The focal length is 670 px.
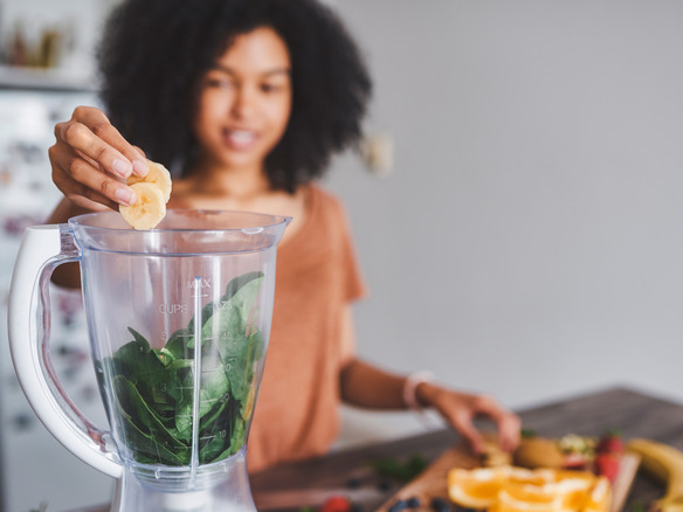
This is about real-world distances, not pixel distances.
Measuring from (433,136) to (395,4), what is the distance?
62 centimetres

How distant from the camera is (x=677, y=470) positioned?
1.03 meters

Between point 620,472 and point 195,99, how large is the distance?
90 centimetres

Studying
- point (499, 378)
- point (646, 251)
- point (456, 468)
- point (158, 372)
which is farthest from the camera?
point (499, 378)

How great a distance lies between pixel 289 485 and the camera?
103 centimetres

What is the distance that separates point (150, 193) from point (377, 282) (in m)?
2.69

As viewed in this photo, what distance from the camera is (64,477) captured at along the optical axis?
2799mm

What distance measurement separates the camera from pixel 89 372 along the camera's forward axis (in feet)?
9.29

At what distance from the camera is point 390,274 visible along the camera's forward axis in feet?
10.1

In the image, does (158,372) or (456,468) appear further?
(456,468)

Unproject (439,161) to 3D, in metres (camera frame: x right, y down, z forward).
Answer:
(0.40, -0.39, 2.78)

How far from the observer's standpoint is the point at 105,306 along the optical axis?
0.48 metres

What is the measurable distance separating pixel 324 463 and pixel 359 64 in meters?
0.77

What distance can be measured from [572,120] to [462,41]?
1.97 feet

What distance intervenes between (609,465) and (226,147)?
2.59 feet

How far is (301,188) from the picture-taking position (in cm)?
151

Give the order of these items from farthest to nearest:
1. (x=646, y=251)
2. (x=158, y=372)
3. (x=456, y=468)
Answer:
(x=646, y=251) → (x=456, y=468) → (x=158, y=372)

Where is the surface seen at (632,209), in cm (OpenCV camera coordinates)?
(93, -15, 215)

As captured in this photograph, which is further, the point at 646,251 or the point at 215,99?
the point at 646,251

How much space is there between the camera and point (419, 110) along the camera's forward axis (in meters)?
2.82

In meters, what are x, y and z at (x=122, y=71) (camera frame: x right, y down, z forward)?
(-0.36, -0.30, 1.11)

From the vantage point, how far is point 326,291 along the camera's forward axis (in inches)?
57.0

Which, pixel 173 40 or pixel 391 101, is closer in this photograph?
pixel 173 40
